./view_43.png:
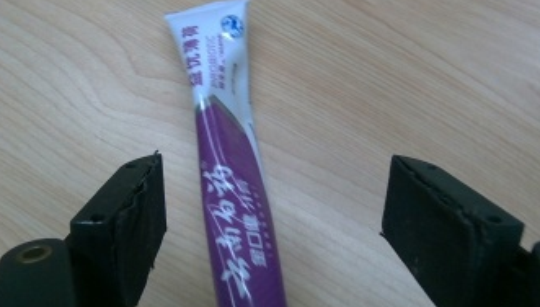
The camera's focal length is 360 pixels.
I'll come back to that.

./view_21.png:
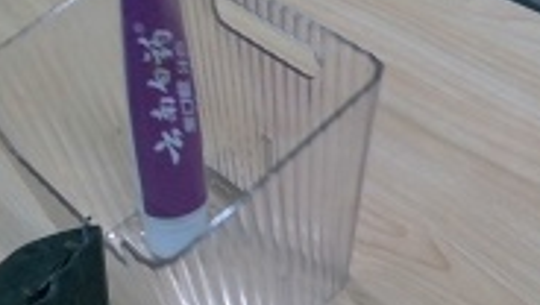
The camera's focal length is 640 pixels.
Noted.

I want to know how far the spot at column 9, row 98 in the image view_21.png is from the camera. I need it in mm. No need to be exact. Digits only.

231

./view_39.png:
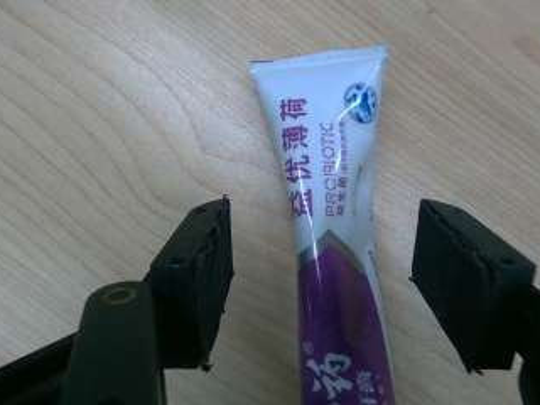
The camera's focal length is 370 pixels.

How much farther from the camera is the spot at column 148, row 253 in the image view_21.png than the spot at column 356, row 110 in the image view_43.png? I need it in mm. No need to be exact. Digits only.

91

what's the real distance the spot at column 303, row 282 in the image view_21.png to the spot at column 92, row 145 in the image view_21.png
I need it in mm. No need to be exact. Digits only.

104

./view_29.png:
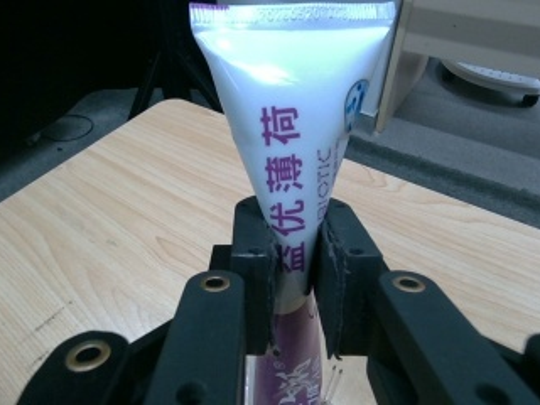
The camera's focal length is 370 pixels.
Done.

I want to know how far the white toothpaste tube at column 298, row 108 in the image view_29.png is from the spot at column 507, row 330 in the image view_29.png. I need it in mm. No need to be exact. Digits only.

258

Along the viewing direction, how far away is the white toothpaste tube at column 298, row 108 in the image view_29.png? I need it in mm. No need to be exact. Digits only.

74

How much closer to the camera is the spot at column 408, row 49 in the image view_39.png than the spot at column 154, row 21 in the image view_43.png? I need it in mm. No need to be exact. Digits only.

64

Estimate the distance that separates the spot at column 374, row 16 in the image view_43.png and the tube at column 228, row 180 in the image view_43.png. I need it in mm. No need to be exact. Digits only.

136

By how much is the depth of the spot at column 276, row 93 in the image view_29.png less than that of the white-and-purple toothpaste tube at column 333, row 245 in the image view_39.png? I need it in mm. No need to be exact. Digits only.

32

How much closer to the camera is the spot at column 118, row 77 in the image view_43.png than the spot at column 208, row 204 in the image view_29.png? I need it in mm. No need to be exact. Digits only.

144

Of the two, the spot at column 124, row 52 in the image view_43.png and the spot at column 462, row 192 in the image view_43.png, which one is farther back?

spot at column 124, row 52 in the image view_43.png

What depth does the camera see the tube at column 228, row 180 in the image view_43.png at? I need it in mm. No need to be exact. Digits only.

151

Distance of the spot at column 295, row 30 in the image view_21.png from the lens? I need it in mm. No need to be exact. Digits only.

214

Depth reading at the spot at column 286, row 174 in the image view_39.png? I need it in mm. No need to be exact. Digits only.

109

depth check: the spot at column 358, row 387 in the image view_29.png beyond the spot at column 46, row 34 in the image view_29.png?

No.

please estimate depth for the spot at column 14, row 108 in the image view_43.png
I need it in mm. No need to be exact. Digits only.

181

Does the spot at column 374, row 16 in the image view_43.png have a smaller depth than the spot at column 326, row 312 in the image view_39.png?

No.

